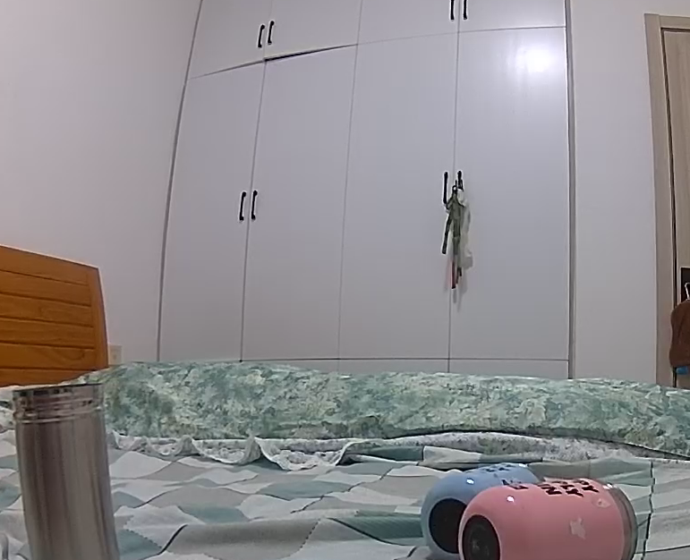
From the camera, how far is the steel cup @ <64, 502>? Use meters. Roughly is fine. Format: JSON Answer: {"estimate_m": 0.4}
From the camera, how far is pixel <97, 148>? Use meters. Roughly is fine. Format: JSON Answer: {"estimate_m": 2.5}
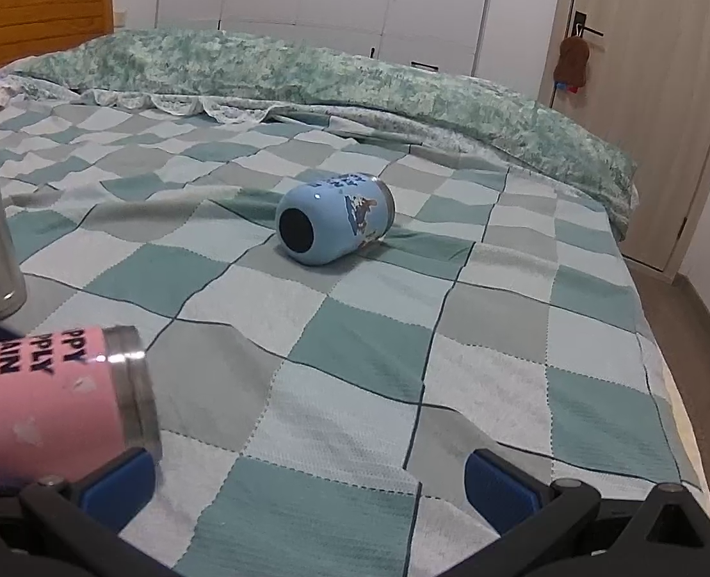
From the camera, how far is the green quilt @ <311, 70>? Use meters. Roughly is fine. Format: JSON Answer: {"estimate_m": 1.0}
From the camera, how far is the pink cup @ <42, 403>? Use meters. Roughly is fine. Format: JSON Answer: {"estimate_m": 0.2}
